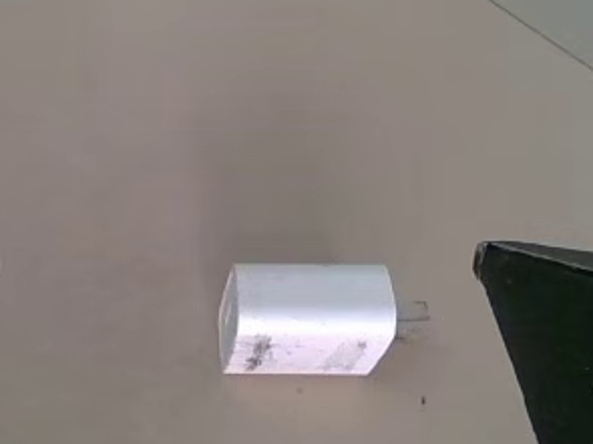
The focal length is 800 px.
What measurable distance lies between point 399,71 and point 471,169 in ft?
0.175

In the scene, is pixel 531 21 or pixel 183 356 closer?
pixel 183 356

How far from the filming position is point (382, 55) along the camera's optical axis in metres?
0.341

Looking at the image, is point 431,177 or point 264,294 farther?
point 431,177

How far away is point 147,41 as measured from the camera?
1.039ft

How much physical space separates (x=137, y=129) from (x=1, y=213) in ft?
0.200

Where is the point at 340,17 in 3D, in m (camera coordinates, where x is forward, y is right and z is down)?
(0.350, 0.019, -0.090)

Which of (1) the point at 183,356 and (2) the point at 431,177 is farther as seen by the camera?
(2) the point at 431,177

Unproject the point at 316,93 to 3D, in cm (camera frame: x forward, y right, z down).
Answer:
(32.1, 0.7, -5.2)

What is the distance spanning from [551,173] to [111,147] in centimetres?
17.0

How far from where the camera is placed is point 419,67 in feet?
1.121

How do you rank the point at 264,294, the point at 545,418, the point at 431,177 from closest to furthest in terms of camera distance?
1. the point at 545,418
2. the point at 264,294
3. the point at 431,177

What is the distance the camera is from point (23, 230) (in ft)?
0.851

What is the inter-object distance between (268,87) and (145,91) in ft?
0.162

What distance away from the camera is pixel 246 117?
306 mm

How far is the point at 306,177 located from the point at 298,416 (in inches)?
3.59

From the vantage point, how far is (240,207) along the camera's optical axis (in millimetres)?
285

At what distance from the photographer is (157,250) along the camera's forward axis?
0.879 ft

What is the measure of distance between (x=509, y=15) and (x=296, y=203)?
15.4cm

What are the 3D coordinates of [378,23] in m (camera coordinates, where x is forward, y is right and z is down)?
(0.352, 0.035, -0.087)

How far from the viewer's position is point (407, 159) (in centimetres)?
31.2

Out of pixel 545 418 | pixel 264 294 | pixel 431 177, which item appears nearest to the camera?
pixel 545 418

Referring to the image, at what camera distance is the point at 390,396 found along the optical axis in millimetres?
255
